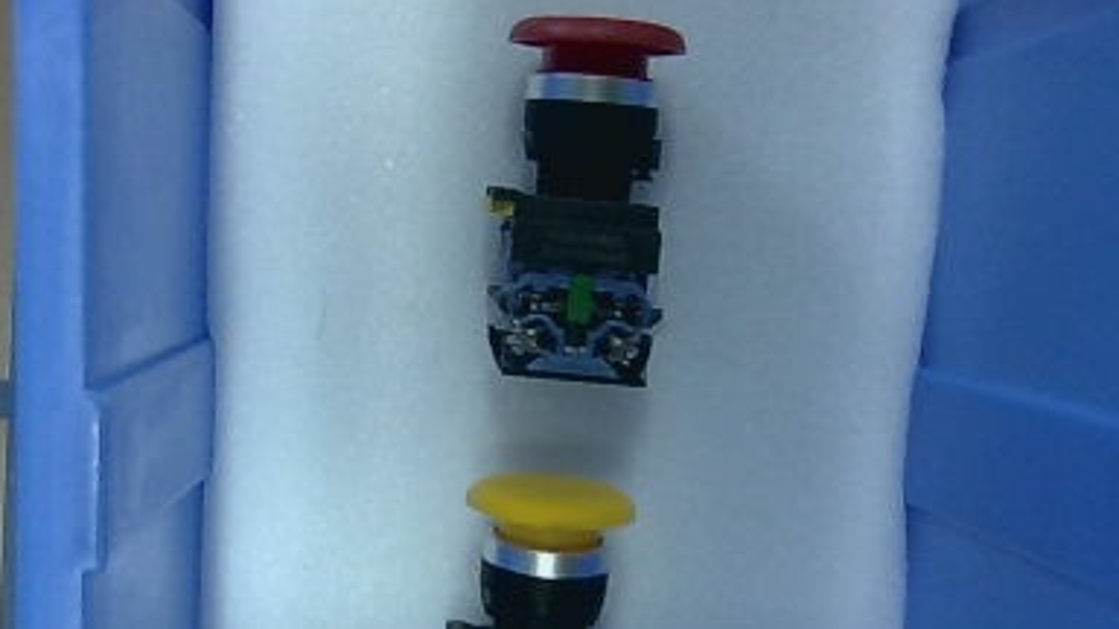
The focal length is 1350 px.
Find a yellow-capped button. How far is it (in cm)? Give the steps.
Location: (540, 508)
Edge pixels: (479, 511), (633, 511)
Apparent span = 633 − 479 = 154 px
Actual span ≈ 3.4 cm
Depth = focal length × actual span / apparent span = 1350 × 3.4 / 154 = 29.8 cm
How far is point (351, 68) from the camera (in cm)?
31.4
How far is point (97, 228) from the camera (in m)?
0.223
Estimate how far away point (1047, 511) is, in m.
0.257
